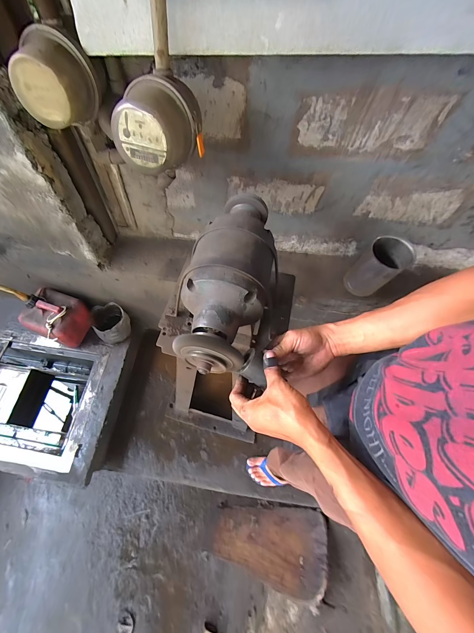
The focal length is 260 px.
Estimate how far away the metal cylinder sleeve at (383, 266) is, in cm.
87.9
